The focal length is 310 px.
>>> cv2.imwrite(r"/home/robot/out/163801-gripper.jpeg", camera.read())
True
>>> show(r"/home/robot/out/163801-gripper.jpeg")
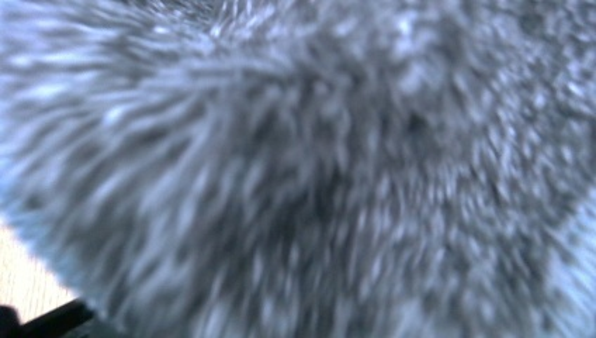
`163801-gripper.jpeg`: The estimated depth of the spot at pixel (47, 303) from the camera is 12.9 cm.
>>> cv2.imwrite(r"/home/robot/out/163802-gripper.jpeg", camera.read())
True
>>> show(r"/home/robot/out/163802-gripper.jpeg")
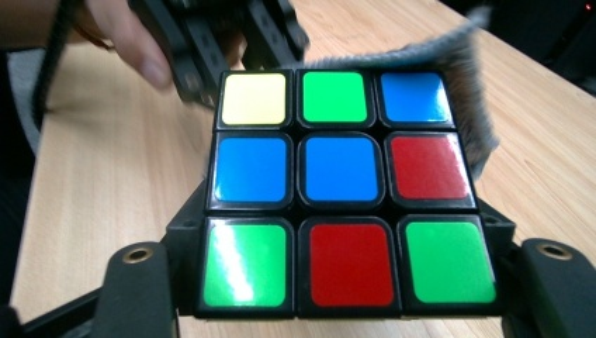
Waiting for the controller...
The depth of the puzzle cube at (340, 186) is 7.2 cm.
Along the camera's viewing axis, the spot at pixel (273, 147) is 7.7 cm out.
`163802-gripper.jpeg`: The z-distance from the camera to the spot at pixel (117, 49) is 16.8 cm.
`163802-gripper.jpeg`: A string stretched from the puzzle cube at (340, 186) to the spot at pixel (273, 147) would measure 1.9 cm.
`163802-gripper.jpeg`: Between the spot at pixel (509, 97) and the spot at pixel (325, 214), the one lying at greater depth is the spot at pixel (509, 97).
